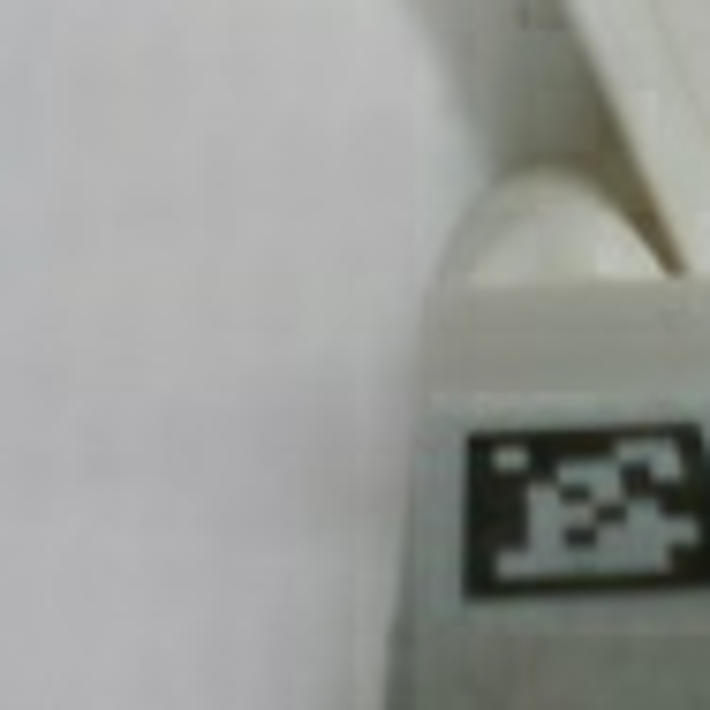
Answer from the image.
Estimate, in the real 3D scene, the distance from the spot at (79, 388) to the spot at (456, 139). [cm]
5.2 cm
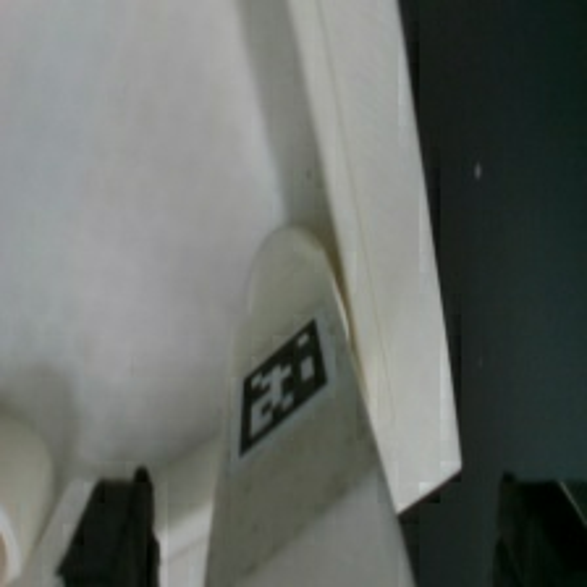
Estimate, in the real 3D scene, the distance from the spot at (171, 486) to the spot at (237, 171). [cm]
6.9 cm
